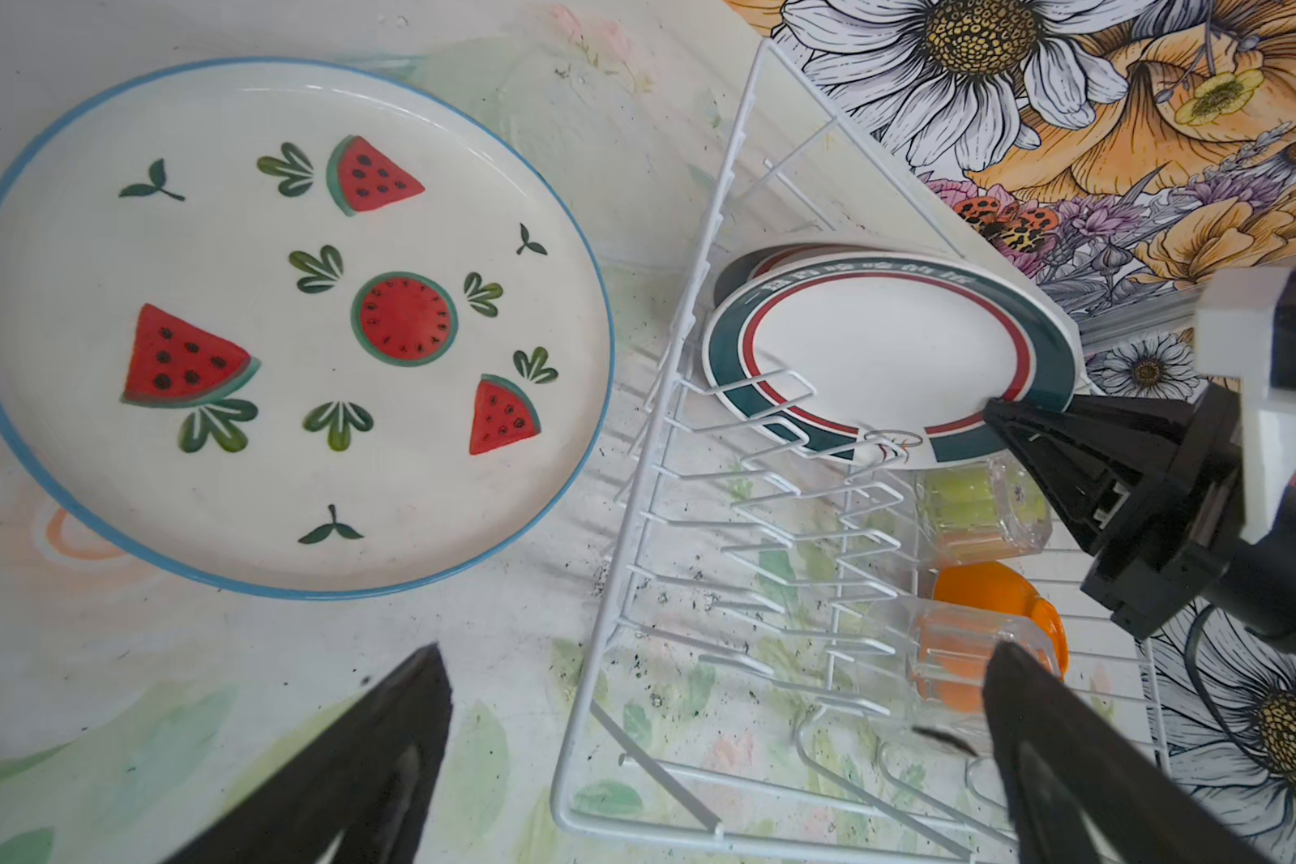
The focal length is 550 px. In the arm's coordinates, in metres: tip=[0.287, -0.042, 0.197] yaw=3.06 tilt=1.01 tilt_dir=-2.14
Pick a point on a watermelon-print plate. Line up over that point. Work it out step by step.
Watermelon-print plate: at (292, 322)
Spot straight below the gripper: (450, 636)
Error right in the image ≈ -0.080 m
Error up in the image ≈ 0.107 m
Image right, in the arm's axes = (cos(yaw), sin(yaw)) = (cos(3.06), sin(3.06)) = (-0.997, 0.082)
Image up, in the arm's axes = (-sin(yaw), cos(yaw)) = (-0.082, -0.997)
Move = error right × image right + error up × image up = -0.080 × (-0.997, 0.082) + 0.107 × (-0.082, -0.997) = (0.071, -0.113) m
Goal = tip + move = (0.287, -0.042) + (0.071, -0.113) = (0.358, -0.155) m
Length of the move = √(0.071² + (-0.113)²) = 0.133 m
Lined up before moving (within 0.02 m)? 0.133 ≥ 0.02, so no
